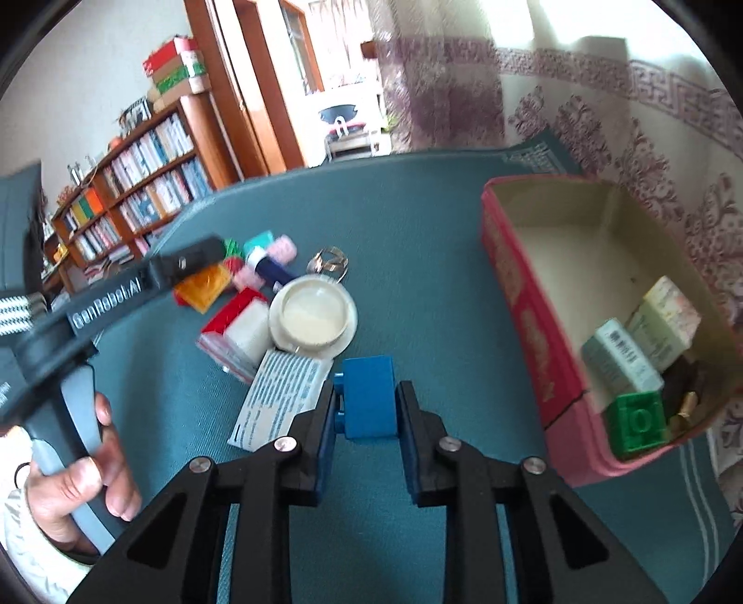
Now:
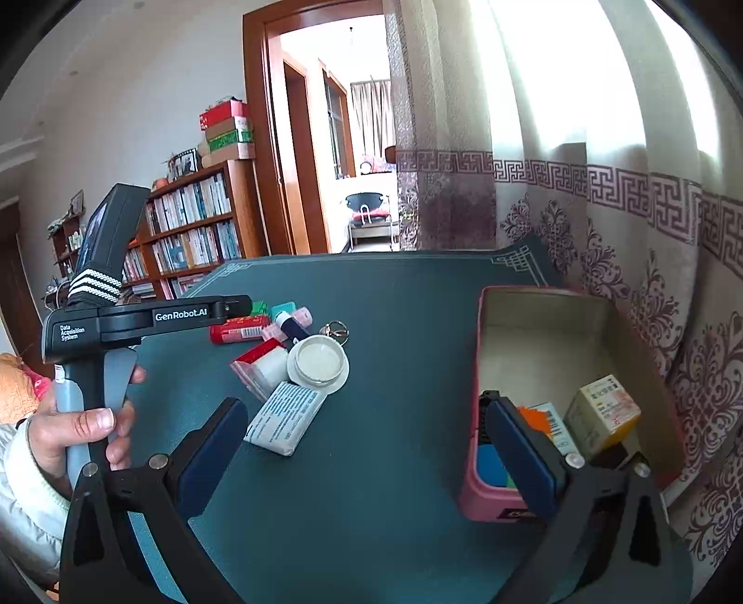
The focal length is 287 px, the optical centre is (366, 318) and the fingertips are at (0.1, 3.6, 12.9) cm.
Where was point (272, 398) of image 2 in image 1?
[258, 379]
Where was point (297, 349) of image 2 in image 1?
[280, 302]
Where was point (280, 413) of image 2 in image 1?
[272, 402]
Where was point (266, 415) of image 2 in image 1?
[254, 407]
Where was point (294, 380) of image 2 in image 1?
[283, 347]
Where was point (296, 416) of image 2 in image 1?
[295, 405]
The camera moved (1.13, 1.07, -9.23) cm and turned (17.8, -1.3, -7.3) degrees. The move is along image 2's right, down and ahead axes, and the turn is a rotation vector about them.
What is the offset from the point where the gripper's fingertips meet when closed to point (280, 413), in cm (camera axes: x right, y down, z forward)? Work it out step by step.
Same point in image 1: (272, 402)
Lens distortion: small
With the camera's turn undone = (272, 402) rotated by (-17.8, 1.3, 7.3) degrees = (248, 496)
Shift in y = 496 − 413 = 83 px
Pixels from centre = 496 − 318 = 178 px
Depth = (focal length × move down − pixels from centre × move ahead) / shift = (287 × 1.07 − 178 × (-9.23)) / 83 = (307.09 − (-1642.94)) / 83 = 1950.03 / 83 = 23.5 cm
Right of the camera ≈ -7.6 cm
Down from the camera ≈ 8.4 cm
From the fingertips = (right, down, depth) − fingertips = (-7.6, 8.4, 23.5) − (0.1, 3.6, 12.9) = (-7.7, 4.8, 10.6) cm
Would the fingertips close on that exact spot? no
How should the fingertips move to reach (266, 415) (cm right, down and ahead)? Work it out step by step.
Same point in image 1: (254, 407)
Lens distortion: small
With the camera's turn undone = (254, 407) rotated by (-17.8, 1.3, 7.3) degrees = (227, 499)
Shift in y = 499 − 415 = 84 px
Pixels from centre = 499 − 318 = 181 px
Depth = (focal length × move down − pixels from centre × move ahead) / shift = (287 × 1.07 − 181 × (-9.23)) / 84 = (307.09 − (-1670.63)) / 84 = 1977.72 / 84 = 23.5 cm
Right of the camera ≈ -9.0 cm
Down from the camera ≈ 8.7 cm
From the fingertips = (right, down, depth) − fingertips = (-9.0, 8.7, 23.5) − (0.1, 3.6, 12.9) = (-9.1, 5.1, 10.6) cm
Would the fingertips close on that exact spot? no
